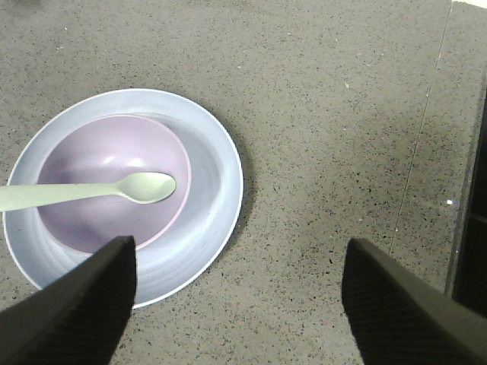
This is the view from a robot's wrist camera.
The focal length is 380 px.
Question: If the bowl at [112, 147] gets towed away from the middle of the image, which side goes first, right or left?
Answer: Left.

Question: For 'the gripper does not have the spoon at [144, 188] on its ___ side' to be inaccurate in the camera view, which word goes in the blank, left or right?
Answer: Left.

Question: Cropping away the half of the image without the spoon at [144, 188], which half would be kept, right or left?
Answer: Left.

